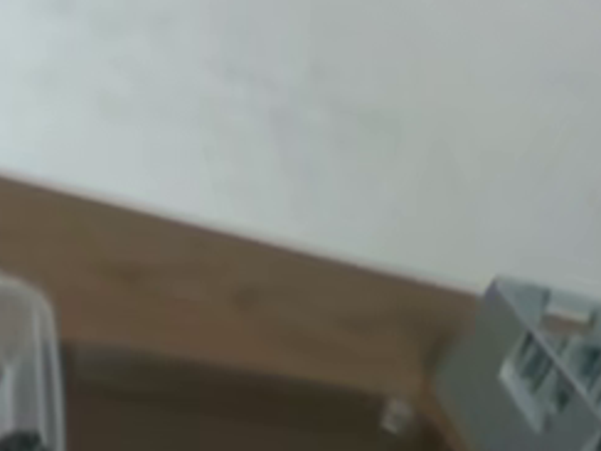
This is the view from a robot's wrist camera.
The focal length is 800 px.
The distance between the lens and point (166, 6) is 605 millimeters.
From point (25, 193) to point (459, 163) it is 382 millimeters.
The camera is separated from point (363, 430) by 546 millimeters.
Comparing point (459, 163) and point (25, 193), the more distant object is point (459, 163).
